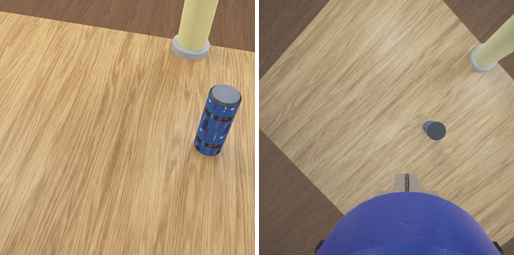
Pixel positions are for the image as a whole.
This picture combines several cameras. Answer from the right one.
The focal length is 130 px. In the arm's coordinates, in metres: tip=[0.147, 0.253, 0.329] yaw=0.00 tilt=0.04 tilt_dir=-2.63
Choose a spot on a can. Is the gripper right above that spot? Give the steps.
Can: pixel (434, 129)
Going straight down, the gripper lands at: (409, 135)
Error right in the picture ≈ 0.071 m
Error up in the picture ≈ 0.035 m
Picture right, in the arm's axes = (cos(yaw), sin(yaw)) = (cos(0.00), sin(0.00)) = (1.000, 0.000)
Picture up, in the arm's axes = (-sin(yaw), cos(yaw)) = (0.000, 1.000)
Move = error right × picture right + error up × picture up = 0.071 × (1.000, 0.000) + 0.035 × (0.000, 1.000) = (0.071, 0.035) m
Target = tip + move = (0.147, 0.253) + (0.071, 0.035) = (0.218, 0.288) m
Distance to move = √(0.071² + 0.035²) = 0.079 m
Lined up (within 0.02 m)? 0.079 ≥ 0.02, so no
